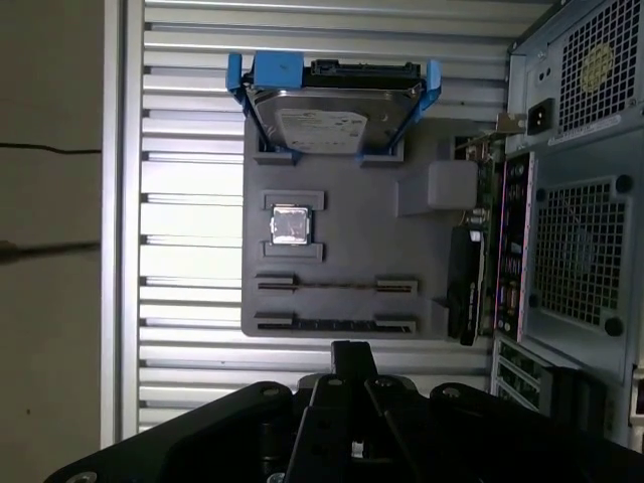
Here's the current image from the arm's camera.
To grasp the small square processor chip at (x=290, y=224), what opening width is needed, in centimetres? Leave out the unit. 3.6
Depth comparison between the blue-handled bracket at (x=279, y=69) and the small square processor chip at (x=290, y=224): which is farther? small square processor chip
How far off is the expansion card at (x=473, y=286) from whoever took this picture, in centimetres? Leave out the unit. 29.9
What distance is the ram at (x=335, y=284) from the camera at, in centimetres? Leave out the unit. 36.8
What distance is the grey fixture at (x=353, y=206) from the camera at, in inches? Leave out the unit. 14.4
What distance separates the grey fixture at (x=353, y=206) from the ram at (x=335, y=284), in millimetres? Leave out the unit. 73
